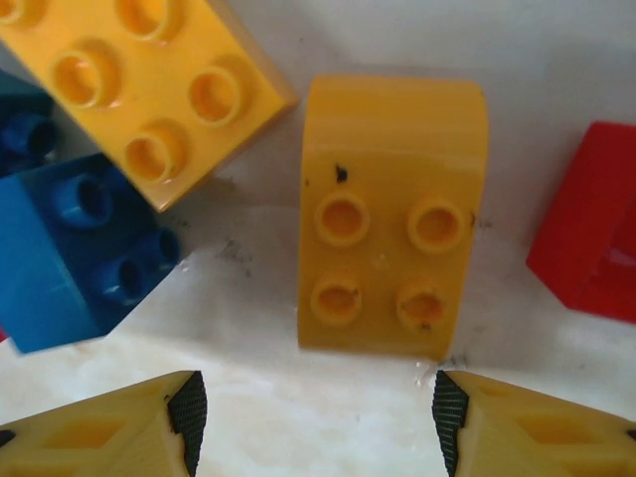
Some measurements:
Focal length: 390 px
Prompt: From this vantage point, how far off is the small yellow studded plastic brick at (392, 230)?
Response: 2.7 inches

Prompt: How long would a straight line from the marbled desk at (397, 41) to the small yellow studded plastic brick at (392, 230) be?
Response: 1.5 inches

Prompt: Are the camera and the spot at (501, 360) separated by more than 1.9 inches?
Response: yes

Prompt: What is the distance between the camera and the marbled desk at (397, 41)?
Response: 3.0 inches

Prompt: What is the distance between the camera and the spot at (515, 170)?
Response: 3.3 inches

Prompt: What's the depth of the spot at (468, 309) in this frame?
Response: 3.8 inches

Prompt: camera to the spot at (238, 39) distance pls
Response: 2.5 inches

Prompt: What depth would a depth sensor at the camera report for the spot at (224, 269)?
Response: 3.9 inches

